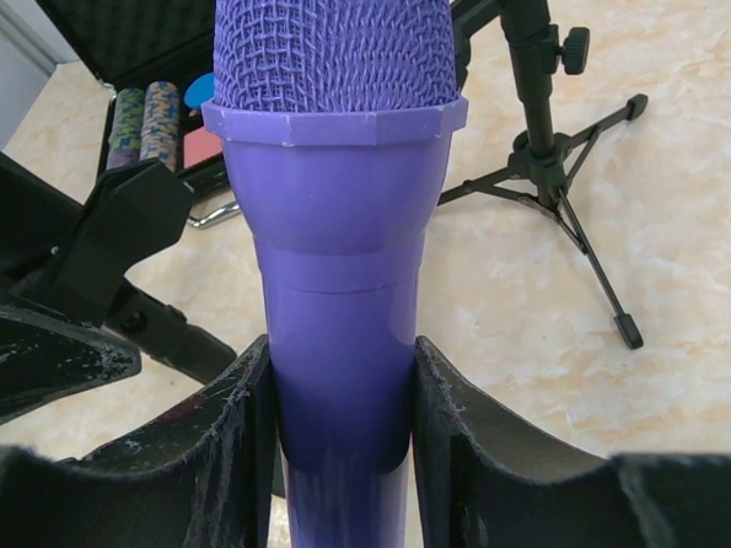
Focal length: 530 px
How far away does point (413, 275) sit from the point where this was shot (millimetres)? Roughly 110 mm from the viewpoint.
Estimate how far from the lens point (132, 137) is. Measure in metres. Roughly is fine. Estimated at 0.57 m.
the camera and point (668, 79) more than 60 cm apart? no
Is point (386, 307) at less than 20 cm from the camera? yes
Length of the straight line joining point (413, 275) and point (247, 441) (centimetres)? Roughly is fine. Looks like 5 cm.
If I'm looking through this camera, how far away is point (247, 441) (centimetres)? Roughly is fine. It's about 9 cm away.
